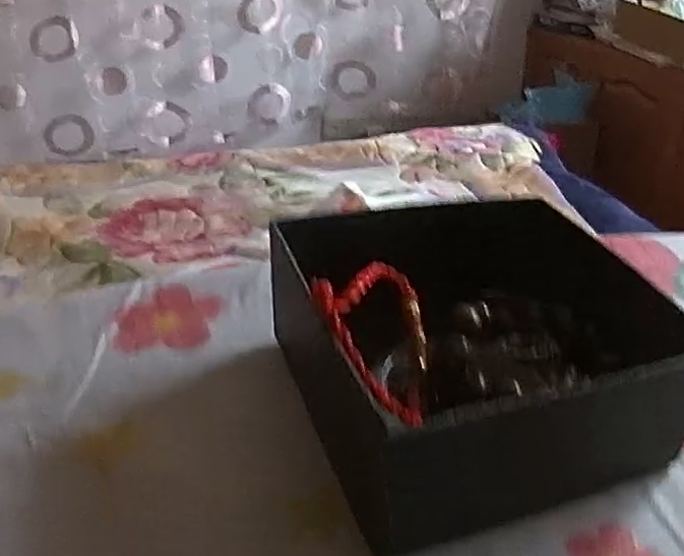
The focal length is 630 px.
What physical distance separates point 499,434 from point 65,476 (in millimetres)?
155

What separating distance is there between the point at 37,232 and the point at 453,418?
1005 mm

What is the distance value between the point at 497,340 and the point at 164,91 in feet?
6.191

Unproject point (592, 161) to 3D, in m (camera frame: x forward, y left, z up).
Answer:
(1.876, -0.785, 0.401)

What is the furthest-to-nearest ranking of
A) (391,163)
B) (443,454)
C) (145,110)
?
(145,110), (391,163), (443,454)

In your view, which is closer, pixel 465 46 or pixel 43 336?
pixel 43 336

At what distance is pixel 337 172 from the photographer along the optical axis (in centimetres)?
123.1

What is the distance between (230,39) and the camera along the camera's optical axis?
6.189 feet

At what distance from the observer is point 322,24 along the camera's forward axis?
1949mm

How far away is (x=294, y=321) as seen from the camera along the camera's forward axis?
233mm

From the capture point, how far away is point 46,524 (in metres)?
0.186

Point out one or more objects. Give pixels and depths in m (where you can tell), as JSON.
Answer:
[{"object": "red cord bracelet", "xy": [372, 333]}, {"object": "black box", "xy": [514, 454], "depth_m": 0.167}]

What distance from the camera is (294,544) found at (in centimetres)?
18.3

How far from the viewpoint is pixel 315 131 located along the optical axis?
2130 mm

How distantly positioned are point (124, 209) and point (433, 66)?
4.445 feet

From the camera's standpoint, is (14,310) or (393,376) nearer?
(393,376)

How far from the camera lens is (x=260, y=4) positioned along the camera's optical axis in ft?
6.096

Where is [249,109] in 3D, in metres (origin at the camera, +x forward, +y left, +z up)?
(2.021, 0.307, 0.568)
